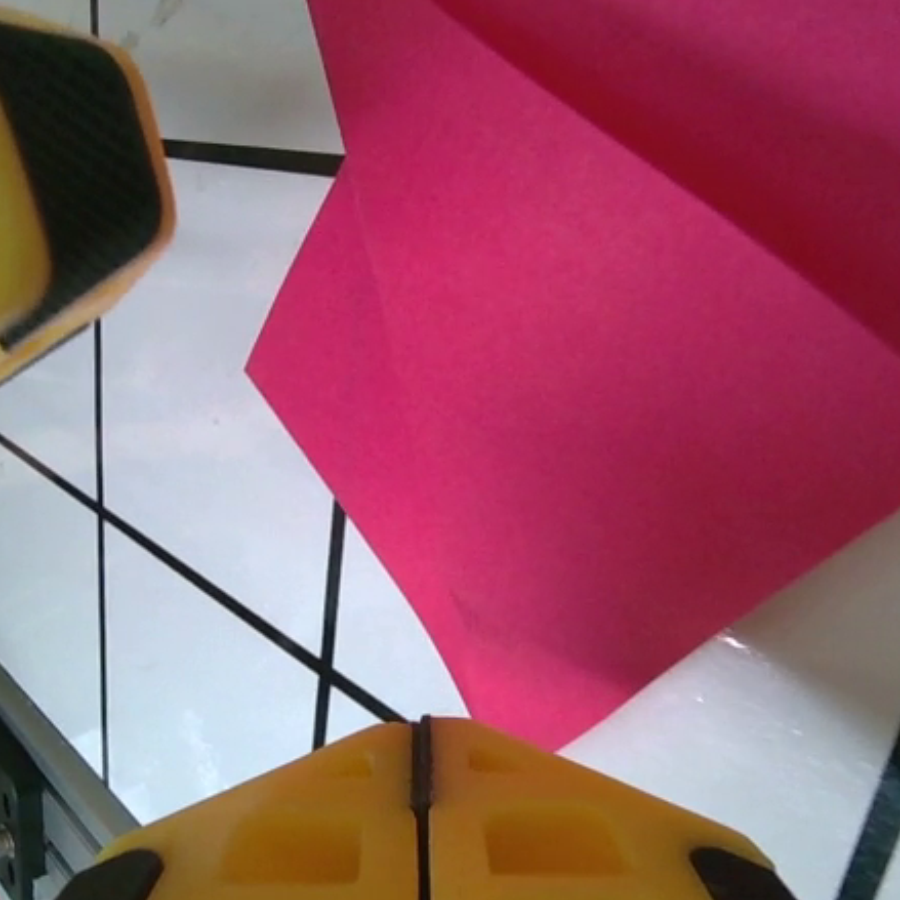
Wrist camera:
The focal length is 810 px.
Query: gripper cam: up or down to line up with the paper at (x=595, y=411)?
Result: up
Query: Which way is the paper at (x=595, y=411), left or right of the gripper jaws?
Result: right
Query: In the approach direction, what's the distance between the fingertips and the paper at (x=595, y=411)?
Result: 3.0 centimeters
